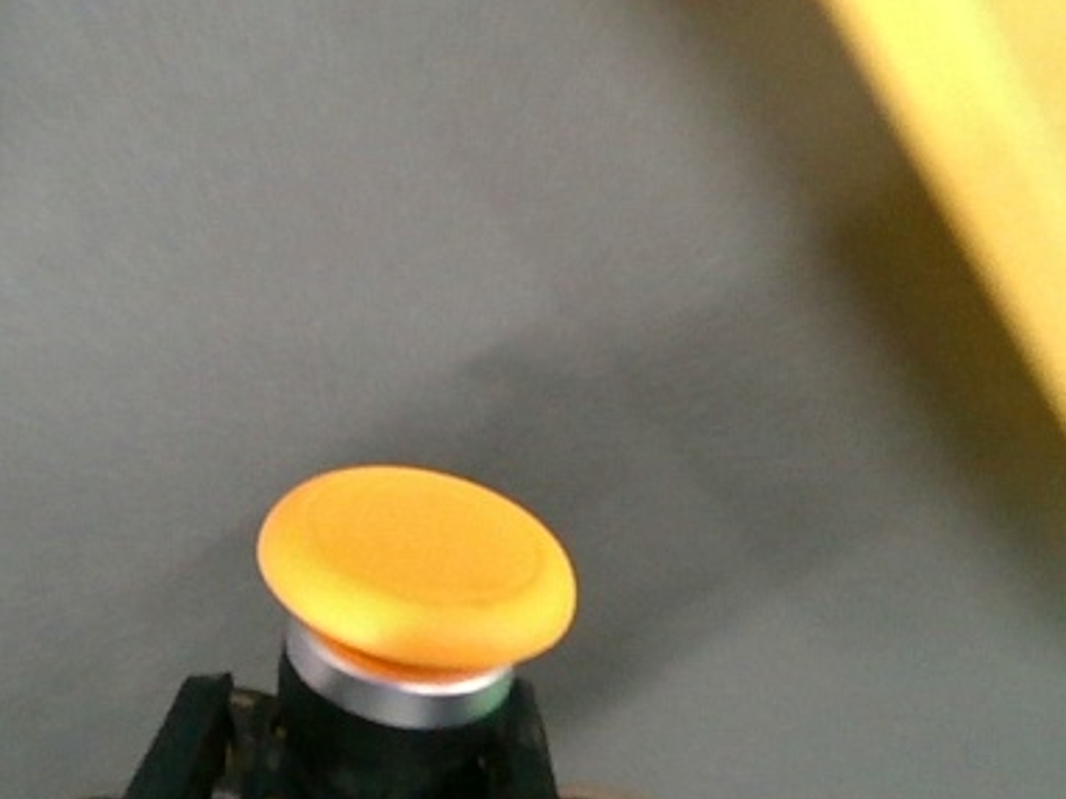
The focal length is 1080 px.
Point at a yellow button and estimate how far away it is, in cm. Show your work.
Position in the image: (413, 566)
Opposite edges: (260, 538), (574, 600)
Apparent span = sqrt((574 - 260)^2 + (600 - 538)^2) = 320 px
Actual span ≈ 3.9 cm
Distance from the camera = focal length * actual span / apparent span = 1080 * 3.9 / 320 = 13.2 cm
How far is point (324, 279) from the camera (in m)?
0.18
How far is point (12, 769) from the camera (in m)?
0.20
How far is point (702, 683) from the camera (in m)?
0.21
